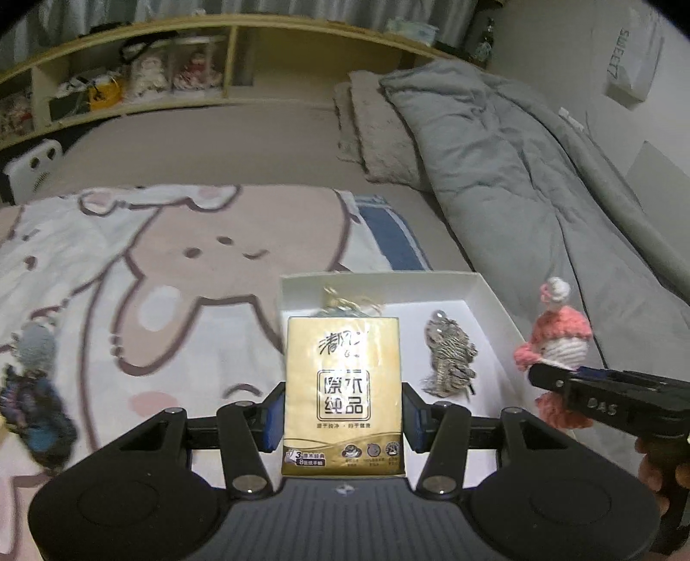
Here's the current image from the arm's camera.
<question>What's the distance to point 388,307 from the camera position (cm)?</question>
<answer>39.4 centimeters.</answer>
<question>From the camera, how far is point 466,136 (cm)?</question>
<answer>55.7 centimeters.</answer>
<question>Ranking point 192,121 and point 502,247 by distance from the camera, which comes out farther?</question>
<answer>Point 192,121.</answer>
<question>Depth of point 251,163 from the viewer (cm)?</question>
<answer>59.6 centimeters.</answer>
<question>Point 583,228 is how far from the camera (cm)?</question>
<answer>42.8 centimeters.</answer>
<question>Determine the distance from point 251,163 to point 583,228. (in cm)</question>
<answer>65.1 centimeters.</answer>
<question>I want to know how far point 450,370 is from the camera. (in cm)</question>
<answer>31.3 centimeters.</answer>
